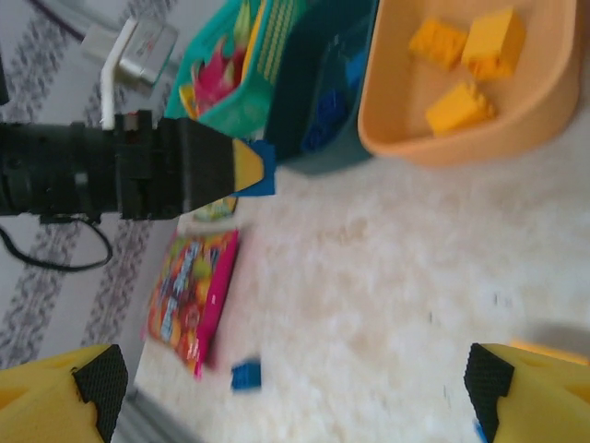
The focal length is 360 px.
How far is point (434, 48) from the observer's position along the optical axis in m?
0.34

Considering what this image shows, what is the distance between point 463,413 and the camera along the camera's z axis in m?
0.25

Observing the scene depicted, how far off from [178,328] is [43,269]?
1.121 feet

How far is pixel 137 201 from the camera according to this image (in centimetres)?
20.5

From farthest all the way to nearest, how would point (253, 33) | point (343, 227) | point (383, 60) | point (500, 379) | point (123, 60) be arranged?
point (253, 33), point (343, 227), point (383, 60), point (123, 60), point (500, 379)

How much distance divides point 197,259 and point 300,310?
0.22 metres

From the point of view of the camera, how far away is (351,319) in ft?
1.15

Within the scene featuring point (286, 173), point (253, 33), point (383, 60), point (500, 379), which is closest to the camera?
point (500, 379)

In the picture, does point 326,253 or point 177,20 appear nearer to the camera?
point 326,253

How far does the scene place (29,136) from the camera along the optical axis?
0.668 feet

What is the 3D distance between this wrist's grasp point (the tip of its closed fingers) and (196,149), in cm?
16.8

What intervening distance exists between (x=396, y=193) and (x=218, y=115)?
12.42 inches

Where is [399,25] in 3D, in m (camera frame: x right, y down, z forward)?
(0.104, -0.199, 0.359)

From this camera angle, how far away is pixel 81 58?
746 millimetres

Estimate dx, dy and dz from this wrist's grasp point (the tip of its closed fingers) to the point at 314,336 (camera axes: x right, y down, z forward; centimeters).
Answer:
(2.0, 8.1, 28.8)

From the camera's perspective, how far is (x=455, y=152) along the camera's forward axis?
0.910 feet

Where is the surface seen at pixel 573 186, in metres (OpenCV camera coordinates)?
(0.189, -0.026, 0.243)

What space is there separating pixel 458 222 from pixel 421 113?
123mm

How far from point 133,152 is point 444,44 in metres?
0.30

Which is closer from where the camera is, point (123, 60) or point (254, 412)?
point (123, 60)

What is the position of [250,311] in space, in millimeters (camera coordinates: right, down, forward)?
(-60, 115, 485)

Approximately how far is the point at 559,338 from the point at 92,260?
76.7cm

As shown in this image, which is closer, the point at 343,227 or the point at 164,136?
the point at 164,136

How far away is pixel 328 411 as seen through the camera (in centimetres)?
33.9

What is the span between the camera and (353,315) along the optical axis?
352 millimetres

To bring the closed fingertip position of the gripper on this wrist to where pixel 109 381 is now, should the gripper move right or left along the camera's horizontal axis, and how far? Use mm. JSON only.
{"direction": "left", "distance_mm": 45}

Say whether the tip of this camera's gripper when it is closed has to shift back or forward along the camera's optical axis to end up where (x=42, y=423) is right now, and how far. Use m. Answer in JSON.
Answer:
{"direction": "back", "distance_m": 0.029}
